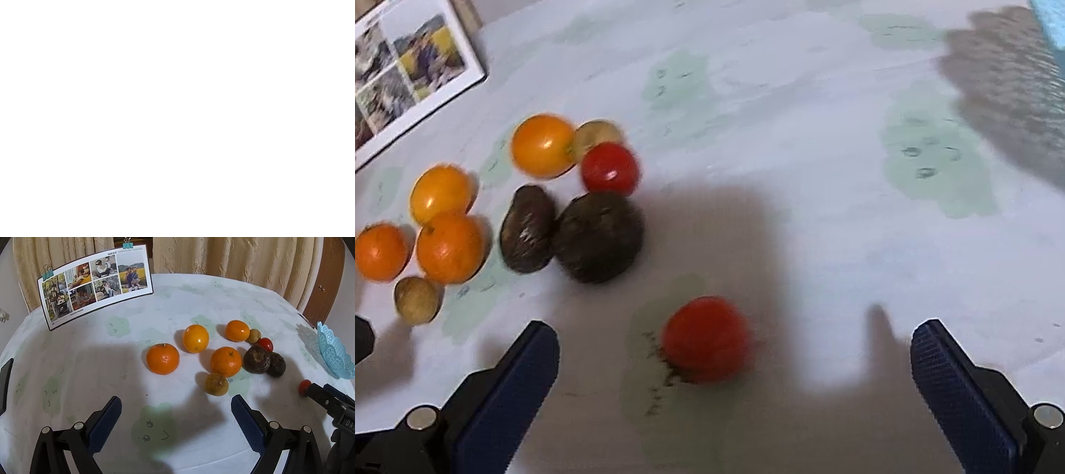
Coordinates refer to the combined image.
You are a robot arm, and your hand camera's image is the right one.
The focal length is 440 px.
How wide should I open the fingers to get around the separate red tomato located at (705, 338)? [centimetres] Use a full sentence.
The real width of the separate red tomato located at (705, 338) is roughly 2.7cm.

